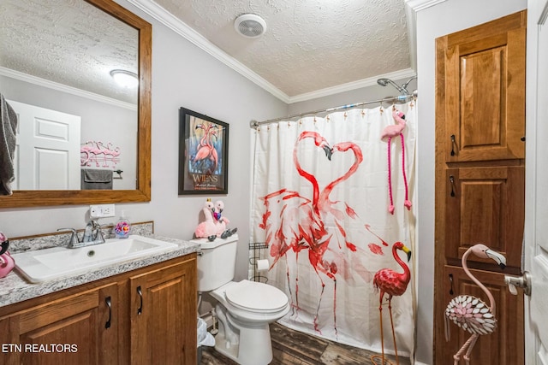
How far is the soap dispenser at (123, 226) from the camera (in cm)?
130.9
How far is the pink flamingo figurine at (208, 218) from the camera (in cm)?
175.6
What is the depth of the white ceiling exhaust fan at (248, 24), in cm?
164.5
